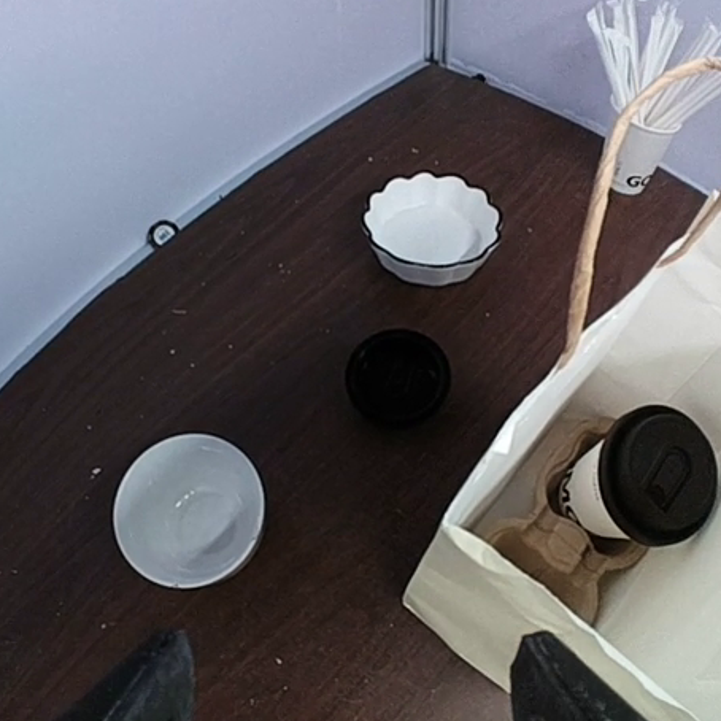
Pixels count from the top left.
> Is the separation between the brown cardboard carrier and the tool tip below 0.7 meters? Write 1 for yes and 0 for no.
1
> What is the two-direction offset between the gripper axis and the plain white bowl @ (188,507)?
0.131 meters to the left, 0.169 meters down
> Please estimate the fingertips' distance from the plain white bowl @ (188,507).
0.343 meters
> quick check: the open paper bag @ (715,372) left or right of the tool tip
Right
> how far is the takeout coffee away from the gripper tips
0.249 meters
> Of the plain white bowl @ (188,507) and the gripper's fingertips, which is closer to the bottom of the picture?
The gripper's fingertips
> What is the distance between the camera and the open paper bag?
0.273 meters
